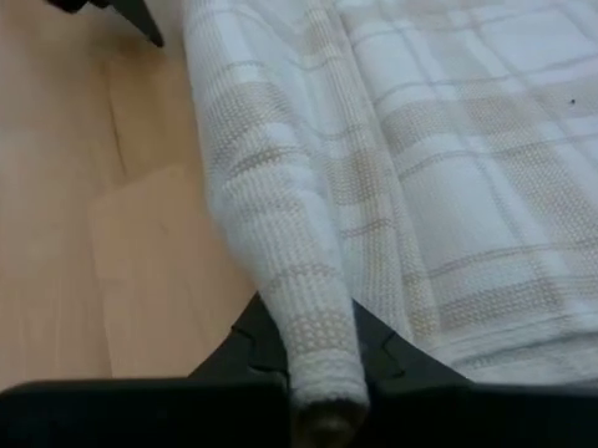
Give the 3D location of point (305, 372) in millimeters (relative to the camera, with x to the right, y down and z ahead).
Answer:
(1, 25, 67)

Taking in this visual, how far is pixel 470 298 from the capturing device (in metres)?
0.123

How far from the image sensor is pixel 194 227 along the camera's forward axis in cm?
15.8

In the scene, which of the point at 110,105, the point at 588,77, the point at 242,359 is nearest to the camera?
the point at 242,359

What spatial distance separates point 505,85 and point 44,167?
0.215 meters

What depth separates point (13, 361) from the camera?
13.6 cm

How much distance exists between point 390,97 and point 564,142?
0.066m

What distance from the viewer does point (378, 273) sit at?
5.13 inches

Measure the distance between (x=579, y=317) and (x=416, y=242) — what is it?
0.048 metres

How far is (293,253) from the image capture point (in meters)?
0.091

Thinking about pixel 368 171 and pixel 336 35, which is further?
pixel 336 35

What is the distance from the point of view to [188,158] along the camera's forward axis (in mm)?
181

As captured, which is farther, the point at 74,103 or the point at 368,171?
the point at 74,103

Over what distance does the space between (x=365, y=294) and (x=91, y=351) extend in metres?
0.095

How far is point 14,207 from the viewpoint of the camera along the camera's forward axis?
0.179 metres

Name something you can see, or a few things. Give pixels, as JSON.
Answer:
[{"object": "tight tube", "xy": [273, 237]}]

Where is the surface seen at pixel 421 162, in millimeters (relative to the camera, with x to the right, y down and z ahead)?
(45, -23, 152)

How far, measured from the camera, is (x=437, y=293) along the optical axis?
0.415 feet
